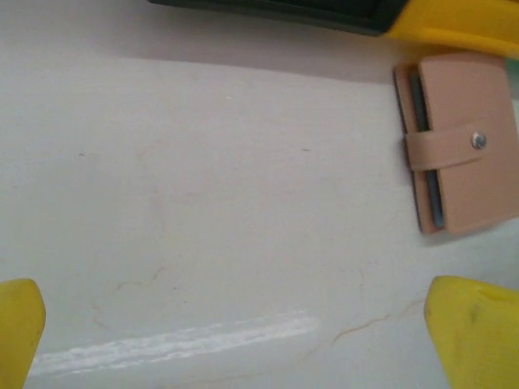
The tan card holder located at x=463, y=149, left or right of the fingertips, and how much?

133 millimeters to the right to line up with the tan card holder located at x=463, y=149.

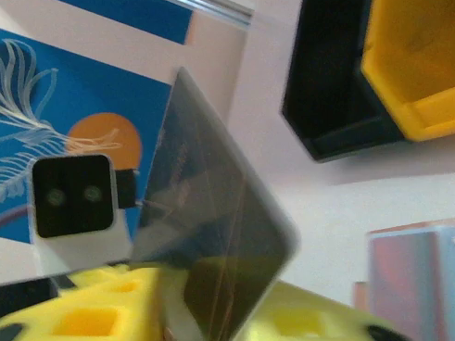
The yellow bin located at x=425, y=56, left or right of the fingertips, and how much?

172 millimeters to the right to line up with the yellow bin located at x=425, y=56.

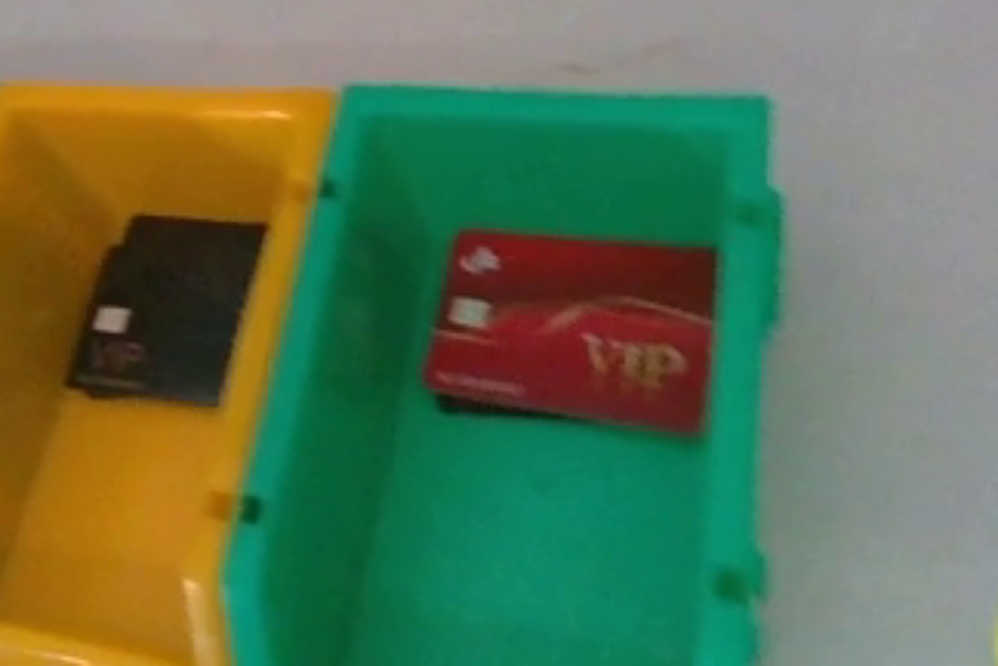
The red credit card located at x=571, y=328, left or right of the fingertips, and how much?

52 millimeters to the right to line up with the red credit card located at x=571, y=328.

